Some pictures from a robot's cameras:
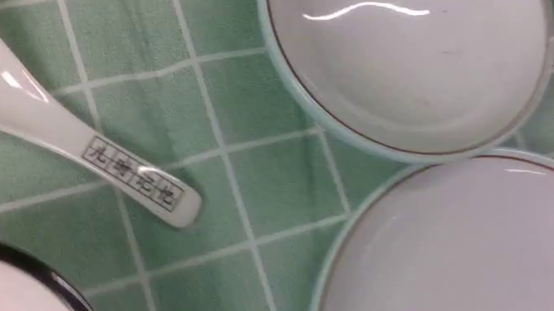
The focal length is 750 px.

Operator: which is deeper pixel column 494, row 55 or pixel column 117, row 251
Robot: Pixel column 494, row 55
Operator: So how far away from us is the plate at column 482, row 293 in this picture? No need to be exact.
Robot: 323 mm
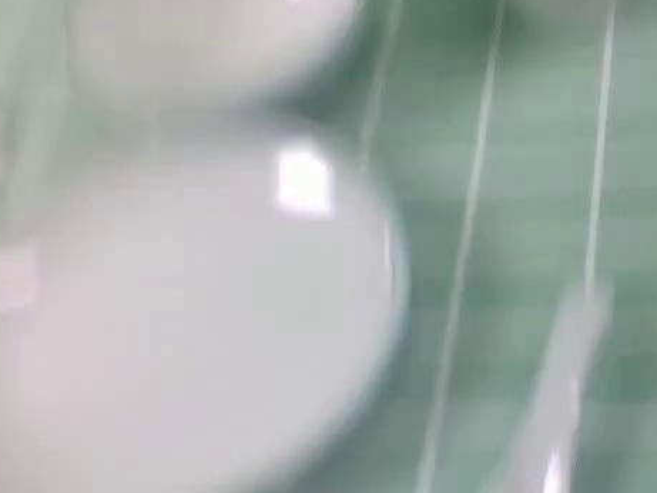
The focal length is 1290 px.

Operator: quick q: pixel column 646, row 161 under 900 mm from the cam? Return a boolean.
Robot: True
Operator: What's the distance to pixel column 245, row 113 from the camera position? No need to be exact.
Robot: 555 mm
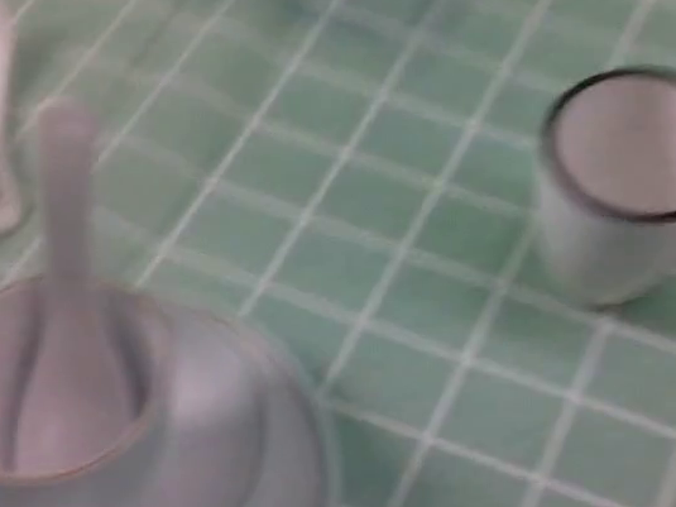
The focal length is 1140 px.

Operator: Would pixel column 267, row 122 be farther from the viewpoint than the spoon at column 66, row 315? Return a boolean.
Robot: True
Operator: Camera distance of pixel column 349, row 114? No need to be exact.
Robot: 554 mm
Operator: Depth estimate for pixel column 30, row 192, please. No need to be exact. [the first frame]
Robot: 288 mm
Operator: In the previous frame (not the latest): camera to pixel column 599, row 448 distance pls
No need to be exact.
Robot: 405 mm
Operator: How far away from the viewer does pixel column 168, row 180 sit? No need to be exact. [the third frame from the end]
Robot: 297 mm
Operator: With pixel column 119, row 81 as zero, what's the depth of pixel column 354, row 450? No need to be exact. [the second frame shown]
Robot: -151 mm
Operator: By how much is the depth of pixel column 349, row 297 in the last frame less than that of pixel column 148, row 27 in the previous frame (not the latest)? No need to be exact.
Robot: 117 mm
